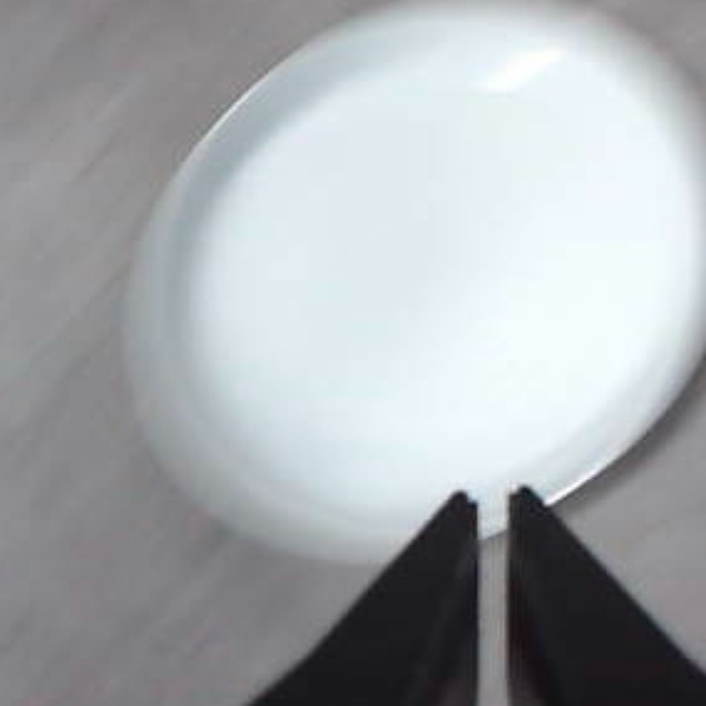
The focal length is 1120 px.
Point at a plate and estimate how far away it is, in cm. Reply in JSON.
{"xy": [436, 262], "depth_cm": 37.1}
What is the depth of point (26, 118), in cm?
42.9
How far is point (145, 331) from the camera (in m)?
0.38
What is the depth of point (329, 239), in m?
0.38
